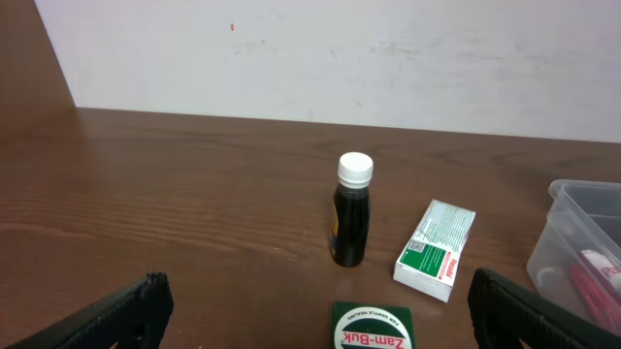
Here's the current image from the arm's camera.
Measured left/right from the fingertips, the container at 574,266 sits 21.0 cm to the right.
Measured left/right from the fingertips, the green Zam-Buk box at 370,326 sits 4.4 cm to the right.
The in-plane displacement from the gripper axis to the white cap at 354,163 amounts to 3.6 cm to the right and 3.6 cm down.
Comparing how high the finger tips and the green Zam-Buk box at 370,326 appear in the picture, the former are higher.
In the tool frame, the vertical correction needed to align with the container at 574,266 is 10.3 cm down.
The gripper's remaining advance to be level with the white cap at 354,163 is 17.3 cm.
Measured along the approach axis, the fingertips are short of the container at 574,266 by 12.2 cm.
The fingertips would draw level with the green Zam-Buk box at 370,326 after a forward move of 9.1 cm.
